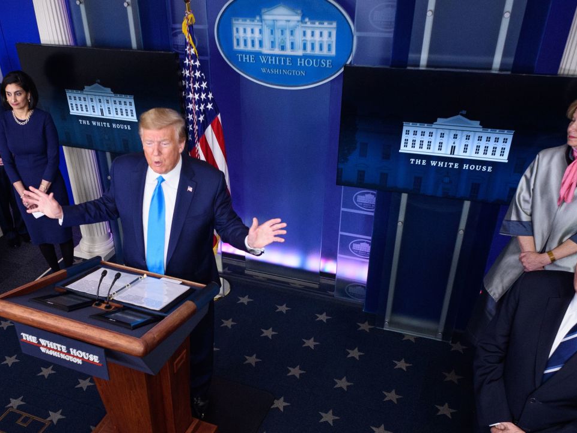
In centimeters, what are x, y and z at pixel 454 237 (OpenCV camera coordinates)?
(124, 16, 358)

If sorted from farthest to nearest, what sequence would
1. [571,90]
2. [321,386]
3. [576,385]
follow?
[321,386]
[571,90]
[576,385]

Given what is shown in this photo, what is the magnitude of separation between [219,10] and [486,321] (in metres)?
3.05

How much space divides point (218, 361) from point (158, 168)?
5.97 feet

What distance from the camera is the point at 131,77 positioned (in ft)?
12.2

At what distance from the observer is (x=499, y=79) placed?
2.82m

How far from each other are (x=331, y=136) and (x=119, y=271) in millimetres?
2085

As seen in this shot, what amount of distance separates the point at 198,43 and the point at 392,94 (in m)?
1.72

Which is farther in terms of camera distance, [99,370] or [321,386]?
[321,386]

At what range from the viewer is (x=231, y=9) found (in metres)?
3.67

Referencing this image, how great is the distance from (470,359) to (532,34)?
7.87 feet

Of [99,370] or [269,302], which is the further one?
[269,302]

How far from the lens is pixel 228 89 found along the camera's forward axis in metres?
3.99

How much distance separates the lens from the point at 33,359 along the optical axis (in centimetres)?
371

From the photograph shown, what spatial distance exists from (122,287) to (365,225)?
2.33 meters

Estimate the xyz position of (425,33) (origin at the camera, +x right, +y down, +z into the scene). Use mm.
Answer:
(854, -1137, 2979)

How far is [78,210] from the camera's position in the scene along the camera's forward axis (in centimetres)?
272

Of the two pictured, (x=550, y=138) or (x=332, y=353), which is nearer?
(x=550, y=138)

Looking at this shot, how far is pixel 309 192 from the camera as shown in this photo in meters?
4.18

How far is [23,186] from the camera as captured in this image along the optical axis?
4.00m

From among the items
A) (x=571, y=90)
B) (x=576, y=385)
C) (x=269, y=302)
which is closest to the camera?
(x=576, y=385)

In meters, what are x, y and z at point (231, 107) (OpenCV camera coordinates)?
(-0.48, -0.92, 4.07)

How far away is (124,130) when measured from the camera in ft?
13.0
